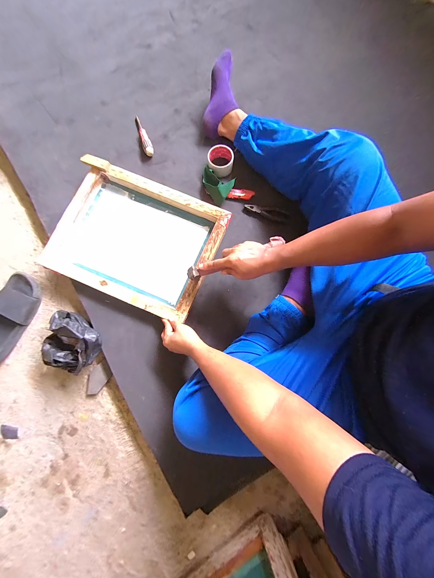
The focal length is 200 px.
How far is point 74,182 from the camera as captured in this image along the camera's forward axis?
0.687m

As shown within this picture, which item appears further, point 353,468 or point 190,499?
point 190,499

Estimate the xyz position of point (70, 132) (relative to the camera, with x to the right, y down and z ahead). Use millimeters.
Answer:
(-528, -563, 734)

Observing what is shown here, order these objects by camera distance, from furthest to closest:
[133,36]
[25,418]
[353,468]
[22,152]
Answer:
1. [133,36]
2. [22,152]
3. [25,418]
4. [353,468]

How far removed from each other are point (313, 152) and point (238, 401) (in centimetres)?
60.4

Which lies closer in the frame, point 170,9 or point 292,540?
point 292,540

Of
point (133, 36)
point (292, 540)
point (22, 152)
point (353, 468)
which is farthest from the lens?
point (133, 36)

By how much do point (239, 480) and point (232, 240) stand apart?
693 mm

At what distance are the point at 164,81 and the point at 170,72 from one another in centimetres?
3.8

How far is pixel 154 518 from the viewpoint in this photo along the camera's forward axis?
1.829 feet

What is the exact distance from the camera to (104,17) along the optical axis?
2.671 feet

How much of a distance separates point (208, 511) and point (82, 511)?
342mm

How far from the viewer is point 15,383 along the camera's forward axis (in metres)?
0.608

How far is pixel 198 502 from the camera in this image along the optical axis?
541mm

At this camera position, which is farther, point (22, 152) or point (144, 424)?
point (22, 152)

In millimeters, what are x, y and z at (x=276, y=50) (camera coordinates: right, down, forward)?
(229, -916, 784)

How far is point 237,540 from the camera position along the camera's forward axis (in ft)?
1.701

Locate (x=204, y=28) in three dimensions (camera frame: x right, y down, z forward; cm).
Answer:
(-4.9, -99.8, 78.0)

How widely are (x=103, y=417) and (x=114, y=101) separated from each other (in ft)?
3.556

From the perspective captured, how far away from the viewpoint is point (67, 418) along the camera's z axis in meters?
0.597

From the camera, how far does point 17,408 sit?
0.595 m

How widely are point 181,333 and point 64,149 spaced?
785 millimetres

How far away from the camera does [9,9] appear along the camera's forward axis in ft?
2.837
